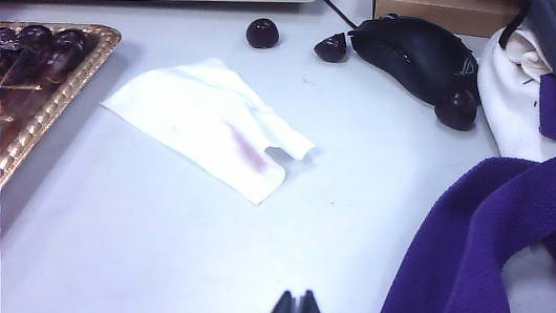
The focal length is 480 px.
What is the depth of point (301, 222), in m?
0.27
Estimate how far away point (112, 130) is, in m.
0.33
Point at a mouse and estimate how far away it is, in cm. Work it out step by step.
Location: (421, 53)
Endpoints: (403, 86), (445, 29)
Apparent size = √((445 - 403)² + (86 - 29)²) = 71 px
Actual size ≈ 5.7 cm
Depth = focal length · actual size / apparent size = 480 · 5.7 / 71 = 38.5 cm
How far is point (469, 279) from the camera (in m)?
0.18
